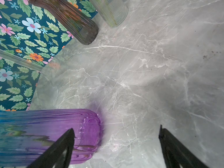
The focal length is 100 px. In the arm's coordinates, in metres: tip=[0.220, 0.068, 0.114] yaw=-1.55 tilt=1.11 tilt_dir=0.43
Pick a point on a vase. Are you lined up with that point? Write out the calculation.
Vase: pixel (46, 124)
Going straight down, the gripper lands at: (154, 134)
Offset right in the picture ≈ -0.144 m
Offset up in the picture ≈ 0.014 m
Picture right, in the arm's axes = (cos(yaw), sin(yaw)) = (cos(-1.55), sin(-1.55)) = (0.021, -1.000)
Picture up, in the arm's axes = (-sin(yaw), cos(yaw)) = (1.000, 0.021)
Move = offset right * picture right + offset up * picture up = -0.144 * (0.021, -1.000) + 0.014 * (1.000, 0.021) = (0.011, 0.144) m
New position = tip + move = (0.220, 0.068) + (0.011, 0.144) = (0.231, 0.212) m
Length of the move = sqrt(0.011^2 + 0.144^2) = 0.144 m
Lined up (within 0.02 m)? 0.144 >= 0.02, so no
